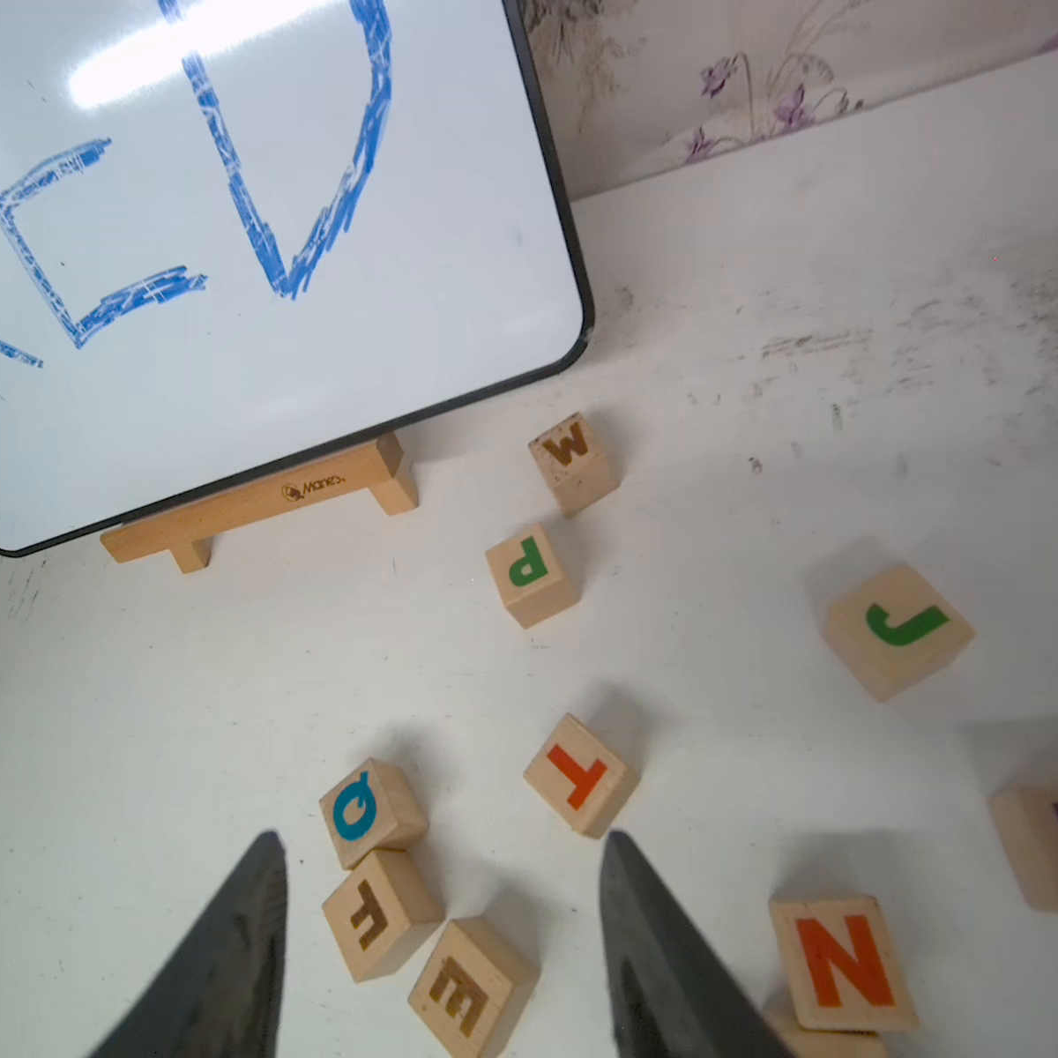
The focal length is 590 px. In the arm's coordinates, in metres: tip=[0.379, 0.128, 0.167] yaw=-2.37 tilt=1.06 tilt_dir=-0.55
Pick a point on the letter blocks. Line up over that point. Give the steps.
Letter blocks: at (582, 777)
Spot straight below the gripper: (620, 895)
Offset right in the picture ~ -0.003 m
Offset up in the picture ~ 0.034 m
Picture right, in the arm's axes = (cos(yaw), sin(yaw)) = (cos(-2.37), sin(-2.37)) = (-0.717, -0.697)
Picture up, in the arm's axes = (-sin(yaw), cos(yaw)) = (0.697, -0.717)
Move = offset right * picture right + offset up * picture up = -0.003 * (-0.717, -0.697) + 0.034 * (0.697, -0.717) = (0.026, -0.022) m
Goal = tip + move = (0.379, 0.128) + (0.026, -0.022) = (0.405, 0.106) m
Length of the move = sqrt(0.026**2 + (-0.022)**2) = 0.034 m
Lined up already (within 0.02 m)? 0.034 >= 0.02, so no
